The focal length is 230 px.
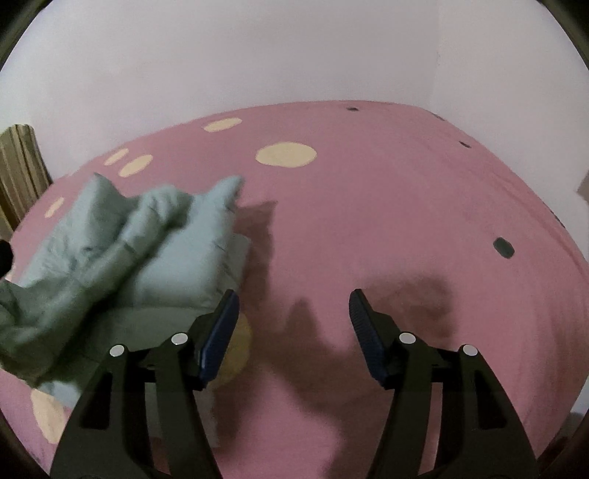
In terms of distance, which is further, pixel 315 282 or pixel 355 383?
pixel 315 282

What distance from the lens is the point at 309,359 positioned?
5.04 inches

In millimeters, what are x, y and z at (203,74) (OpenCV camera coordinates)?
(-253, -460, 481)

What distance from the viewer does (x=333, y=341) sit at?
0.136 m

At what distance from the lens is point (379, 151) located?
1.026 ft

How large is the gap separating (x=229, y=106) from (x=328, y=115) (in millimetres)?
314

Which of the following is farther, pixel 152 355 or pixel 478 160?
pixel 478 160

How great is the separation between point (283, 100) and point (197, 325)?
0.656m

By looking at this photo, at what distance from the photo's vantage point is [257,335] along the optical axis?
0.144 meters

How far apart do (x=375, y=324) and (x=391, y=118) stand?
51.1 centimetres

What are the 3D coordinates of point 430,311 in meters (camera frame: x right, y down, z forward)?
(0.104, 0.056, 0.145)

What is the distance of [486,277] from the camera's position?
0.517 feet

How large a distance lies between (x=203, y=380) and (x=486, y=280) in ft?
0.765

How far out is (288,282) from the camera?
0.561 feet

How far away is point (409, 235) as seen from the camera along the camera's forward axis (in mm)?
197

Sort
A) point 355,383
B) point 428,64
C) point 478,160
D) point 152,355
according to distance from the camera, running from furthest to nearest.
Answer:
point 428,64, point 478,160, point 355,383, point 152,355

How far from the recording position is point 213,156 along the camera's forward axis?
1.105 ft
